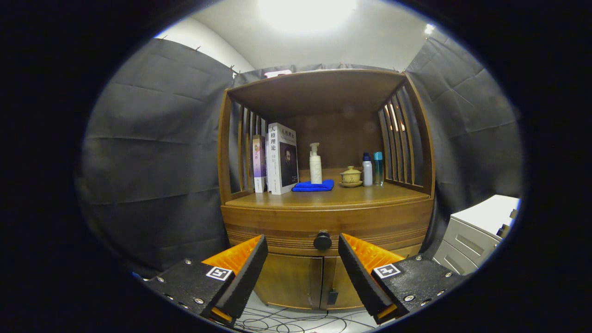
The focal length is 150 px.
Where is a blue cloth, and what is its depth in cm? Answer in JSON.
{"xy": [305, 186], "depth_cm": 50.7}
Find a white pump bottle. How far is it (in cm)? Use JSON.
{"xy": [315, 158], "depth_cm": 53.5}
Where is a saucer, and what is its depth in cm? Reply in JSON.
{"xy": [356, 184], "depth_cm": 48.8}
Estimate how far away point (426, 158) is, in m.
0.266
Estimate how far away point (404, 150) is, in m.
0.414
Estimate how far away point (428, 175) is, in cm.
25.9
